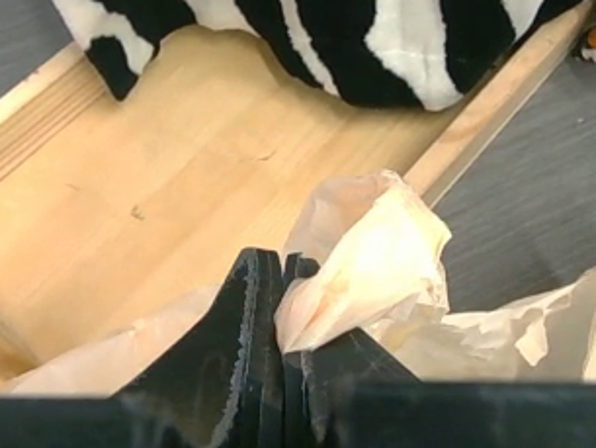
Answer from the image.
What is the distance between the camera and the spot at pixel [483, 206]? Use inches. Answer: roughly 19.5 inches
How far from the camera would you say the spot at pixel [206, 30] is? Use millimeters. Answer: roughly 543 millimeters
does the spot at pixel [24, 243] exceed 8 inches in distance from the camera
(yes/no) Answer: yes
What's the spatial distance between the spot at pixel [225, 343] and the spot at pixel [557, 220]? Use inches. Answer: roughly 16.9 inches
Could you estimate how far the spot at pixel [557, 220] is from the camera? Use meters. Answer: roughly 0.492 meters
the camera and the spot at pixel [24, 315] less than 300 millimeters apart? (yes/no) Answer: no
